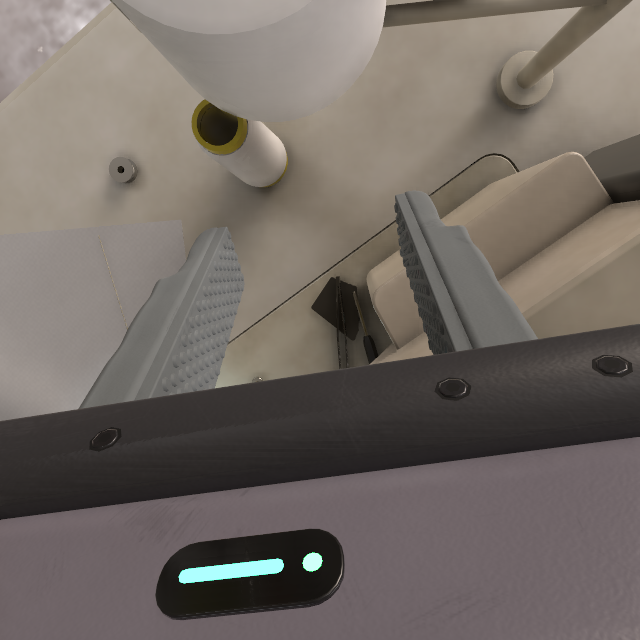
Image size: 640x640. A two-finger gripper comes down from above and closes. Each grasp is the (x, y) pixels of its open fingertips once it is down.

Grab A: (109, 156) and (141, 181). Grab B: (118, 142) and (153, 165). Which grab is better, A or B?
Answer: A

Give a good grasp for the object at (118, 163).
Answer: [[119, 195], [130, 146]]

